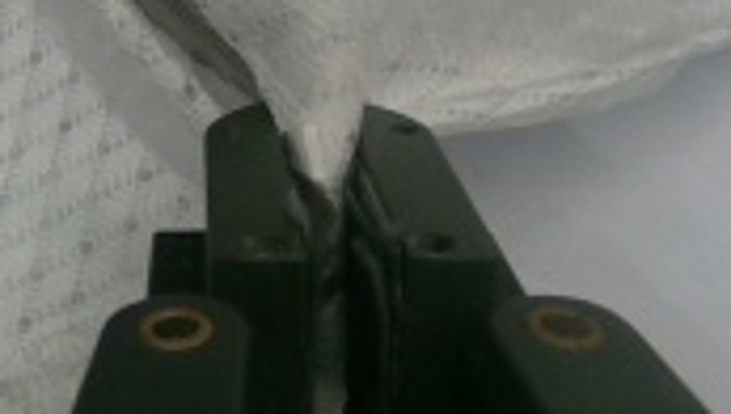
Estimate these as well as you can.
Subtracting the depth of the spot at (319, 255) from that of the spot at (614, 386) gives -2.3 cm.
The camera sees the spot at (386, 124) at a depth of 9.9 cm.
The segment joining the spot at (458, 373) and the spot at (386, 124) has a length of 3.1 cm.
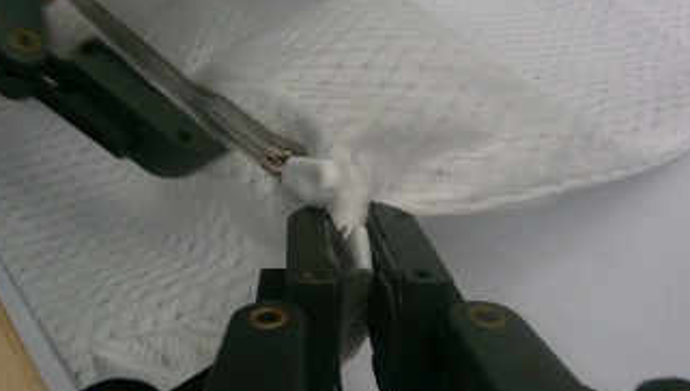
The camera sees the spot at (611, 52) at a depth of 23.8 cm.
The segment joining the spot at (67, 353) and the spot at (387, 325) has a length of 12.2 cm.
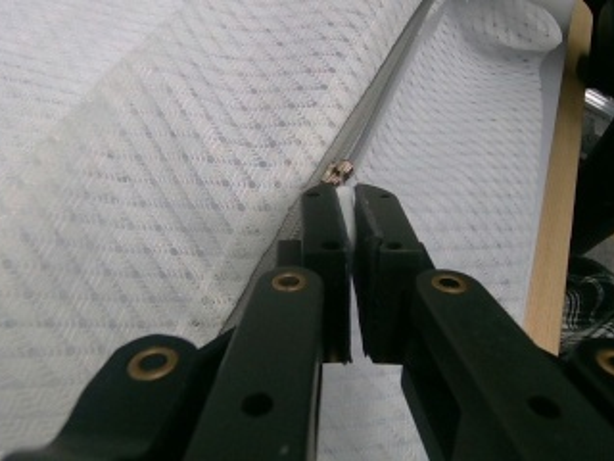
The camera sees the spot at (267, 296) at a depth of 7.3 cm.
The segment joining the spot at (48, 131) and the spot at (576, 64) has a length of 34.0 cm.
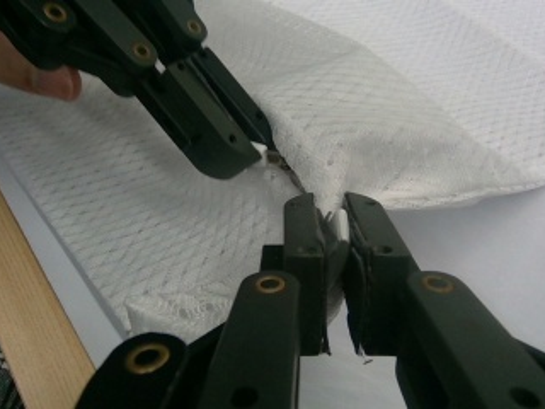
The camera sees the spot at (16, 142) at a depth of 21.4 cm.
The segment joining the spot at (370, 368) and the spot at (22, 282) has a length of 16.8 cm.
